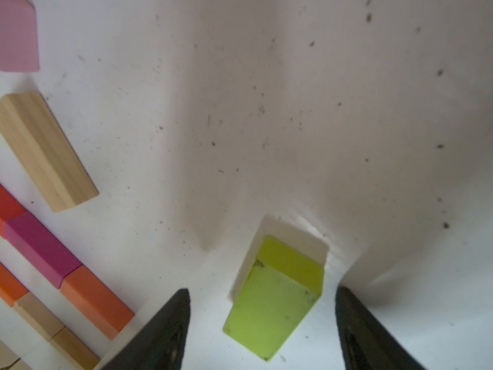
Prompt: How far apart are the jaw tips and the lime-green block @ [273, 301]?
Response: ~0.6 centimeters

